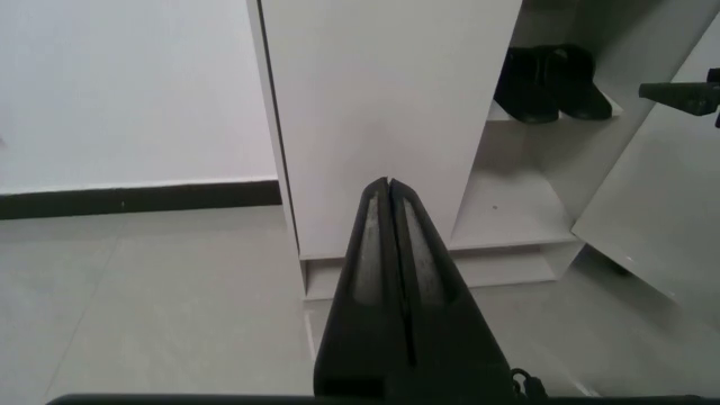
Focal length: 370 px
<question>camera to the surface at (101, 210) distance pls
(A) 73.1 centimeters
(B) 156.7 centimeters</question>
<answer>A</answer>
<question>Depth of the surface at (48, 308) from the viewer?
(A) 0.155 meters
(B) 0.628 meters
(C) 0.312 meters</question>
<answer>B</answer>
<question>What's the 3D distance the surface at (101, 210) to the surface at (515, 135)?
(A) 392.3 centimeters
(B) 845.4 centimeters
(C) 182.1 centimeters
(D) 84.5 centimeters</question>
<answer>D</answer>
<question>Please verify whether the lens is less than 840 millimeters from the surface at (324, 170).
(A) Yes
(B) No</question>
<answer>A</answer>
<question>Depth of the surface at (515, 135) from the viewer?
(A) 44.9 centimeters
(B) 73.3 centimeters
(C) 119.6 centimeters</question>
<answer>B</answer>
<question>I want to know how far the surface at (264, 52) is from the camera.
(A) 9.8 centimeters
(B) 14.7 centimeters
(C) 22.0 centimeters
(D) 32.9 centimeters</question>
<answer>D</answer>
